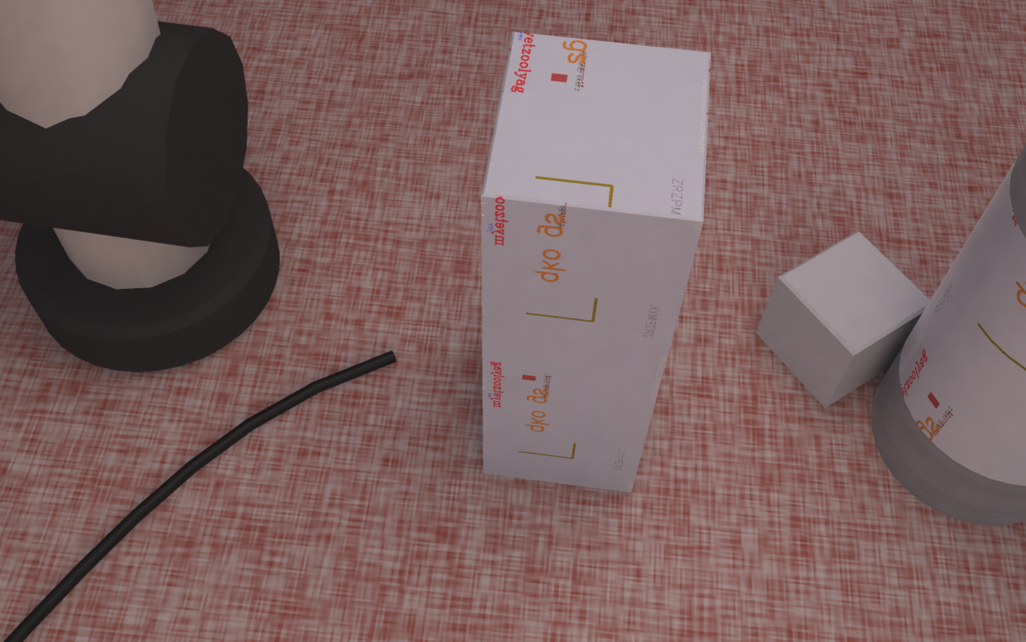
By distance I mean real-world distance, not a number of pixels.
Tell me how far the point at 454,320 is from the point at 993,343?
23.8 centimetres

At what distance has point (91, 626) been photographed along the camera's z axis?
1.404 feet

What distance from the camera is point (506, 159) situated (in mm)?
319

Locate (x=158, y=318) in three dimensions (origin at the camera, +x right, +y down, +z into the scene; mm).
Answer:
(-154, -1, 467)

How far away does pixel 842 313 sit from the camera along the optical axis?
460mm

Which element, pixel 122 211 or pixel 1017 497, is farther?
pixel 1017 497

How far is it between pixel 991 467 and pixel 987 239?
0.332 feet

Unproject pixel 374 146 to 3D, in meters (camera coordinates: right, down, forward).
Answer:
(-0.074, -0.093, 0.571)

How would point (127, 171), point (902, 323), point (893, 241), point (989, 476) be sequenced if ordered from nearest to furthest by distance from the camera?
1. point (127, 171)
2. point (989, 476)
3. point (902, 323)
4. point (893, 241)

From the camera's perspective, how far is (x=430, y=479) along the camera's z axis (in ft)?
1.528

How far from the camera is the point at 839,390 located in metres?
0.479

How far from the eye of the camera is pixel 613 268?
1.090 feet

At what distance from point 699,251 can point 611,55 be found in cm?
20.9

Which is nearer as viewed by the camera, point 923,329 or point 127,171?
point 127,171

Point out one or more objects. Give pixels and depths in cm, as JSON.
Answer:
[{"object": "box", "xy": [586, 251], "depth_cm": 32.7}]

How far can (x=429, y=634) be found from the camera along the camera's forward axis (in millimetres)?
429

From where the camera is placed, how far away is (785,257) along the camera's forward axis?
0.536 meters

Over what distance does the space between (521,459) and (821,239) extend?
8.02 inches
